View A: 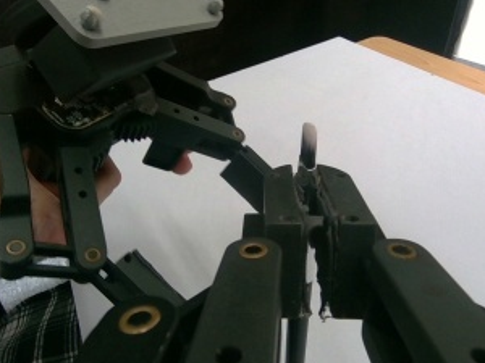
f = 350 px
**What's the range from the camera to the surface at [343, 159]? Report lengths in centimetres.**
36 cm

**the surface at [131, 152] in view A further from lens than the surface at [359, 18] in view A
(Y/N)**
N

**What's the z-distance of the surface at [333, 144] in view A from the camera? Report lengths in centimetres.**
39 cm

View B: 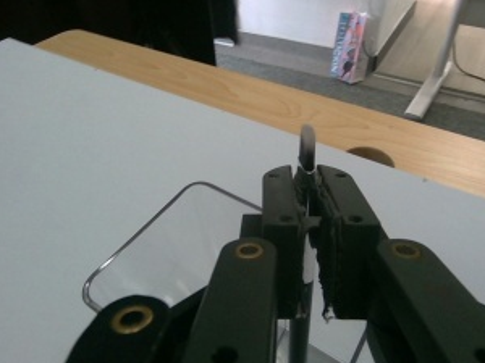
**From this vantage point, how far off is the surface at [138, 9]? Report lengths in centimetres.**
143 cm

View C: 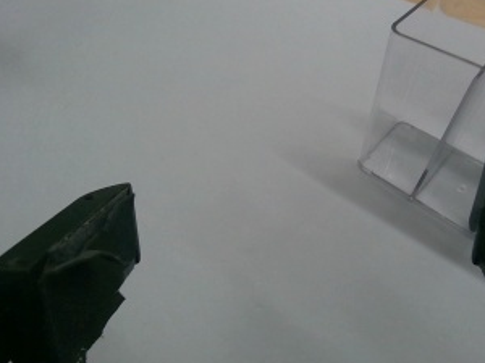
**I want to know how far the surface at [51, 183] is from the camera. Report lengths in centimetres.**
25 cm

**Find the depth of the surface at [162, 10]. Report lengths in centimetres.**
38 cm

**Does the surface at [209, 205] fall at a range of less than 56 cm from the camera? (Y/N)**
Y

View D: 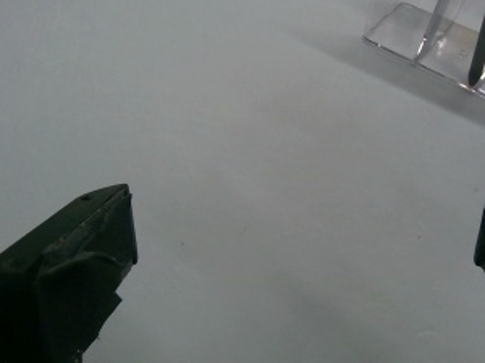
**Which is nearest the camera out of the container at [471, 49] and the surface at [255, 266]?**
the surface at [255, 266]

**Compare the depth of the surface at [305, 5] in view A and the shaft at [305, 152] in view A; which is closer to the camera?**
the shaft at [305, 152] in view A

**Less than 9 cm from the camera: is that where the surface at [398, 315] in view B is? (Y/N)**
Y

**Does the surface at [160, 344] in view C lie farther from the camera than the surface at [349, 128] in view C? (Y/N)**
N

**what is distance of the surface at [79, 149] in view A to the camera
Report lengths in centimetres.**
15 cm

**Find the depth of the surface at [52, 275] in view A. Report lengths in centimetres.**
13 cm

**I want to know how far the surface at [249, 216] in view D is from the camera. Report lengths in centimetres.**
18 cm

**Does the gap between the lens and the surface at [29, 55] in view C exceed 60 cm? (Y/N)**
N

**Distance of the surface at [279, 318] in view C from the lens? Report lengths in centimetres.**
18 cm

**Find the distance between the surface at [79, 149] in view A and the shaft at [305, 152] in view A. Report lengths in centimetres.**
9 cm

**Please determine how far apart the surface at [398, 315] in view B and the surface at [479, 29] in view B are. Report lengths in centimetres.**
230 cm

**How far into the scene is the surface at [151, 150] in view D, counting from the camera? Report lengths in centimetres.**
21 cm

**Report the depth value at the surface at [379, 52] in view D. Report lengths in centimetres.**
24 cm

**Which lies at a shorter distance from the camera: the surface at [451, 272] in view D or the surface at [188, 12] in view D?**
the surface at [451, 272] in view D

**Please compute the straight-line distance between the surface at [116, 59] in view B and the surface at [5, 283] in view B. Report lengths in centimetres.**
36 cm

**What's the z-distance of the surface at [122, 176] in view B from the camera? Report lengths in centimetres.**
31 cm

